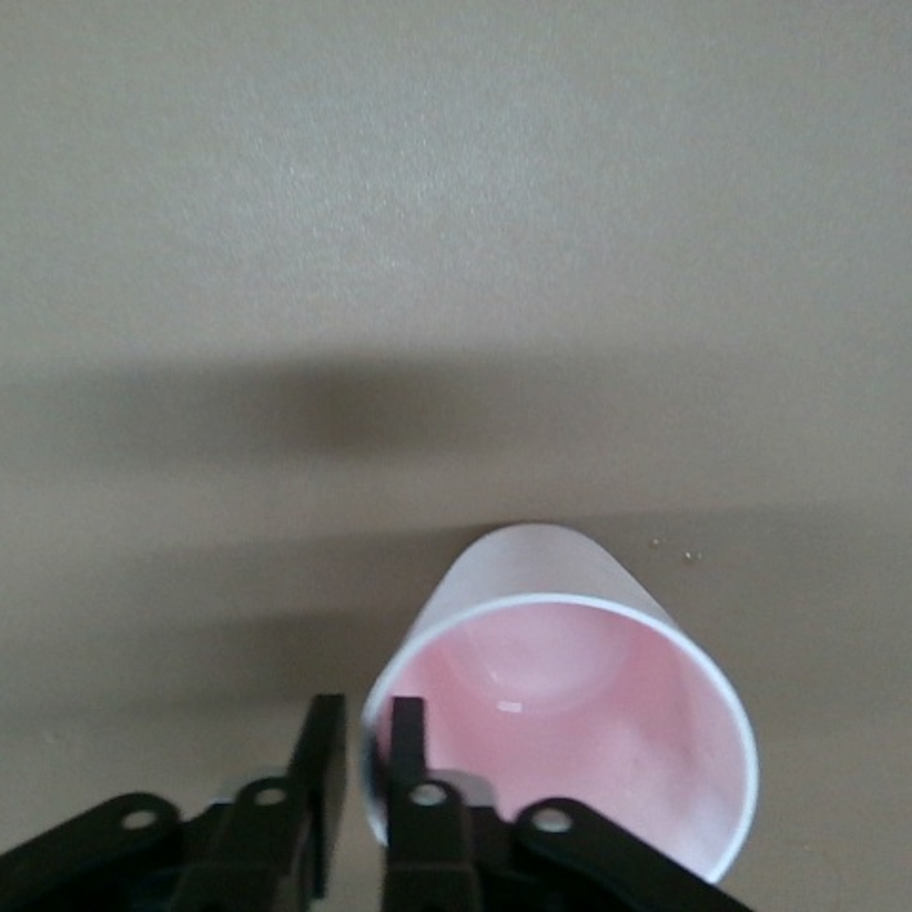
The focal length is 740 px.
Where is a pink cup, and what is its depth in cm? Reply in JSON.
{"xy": [561, 683], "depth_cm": 22.1}
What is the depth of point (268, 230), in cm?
19.7
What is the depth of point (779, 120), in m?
0.20
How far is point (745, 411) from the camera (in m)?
0.21
